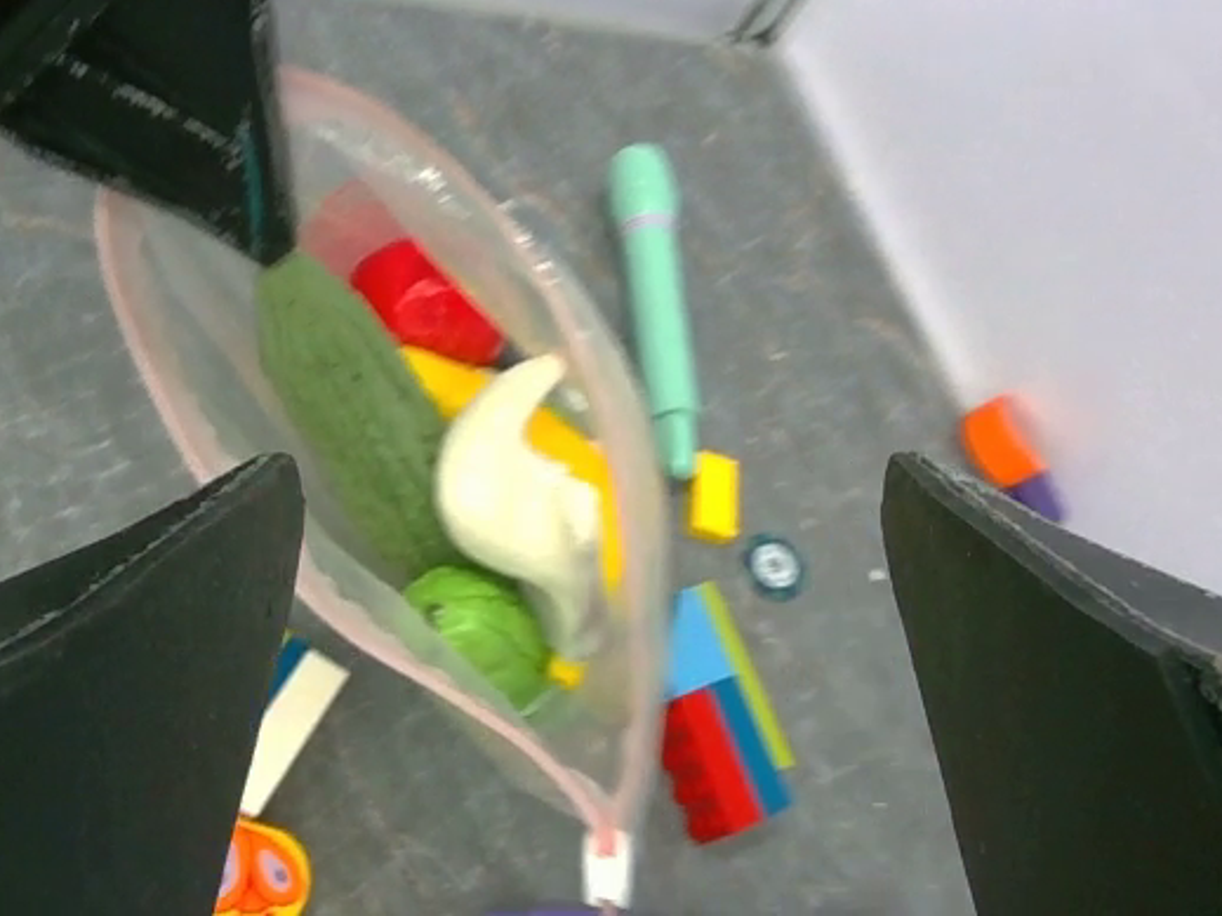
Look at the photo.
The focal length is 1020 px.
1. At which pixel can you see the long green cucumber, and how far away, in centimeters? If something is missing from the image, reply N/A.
(352, 413), 30.1 centimeters
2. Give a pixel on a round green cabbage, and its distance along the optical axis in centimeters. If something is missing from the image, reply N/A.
(469, 625), 30.9 centimeters
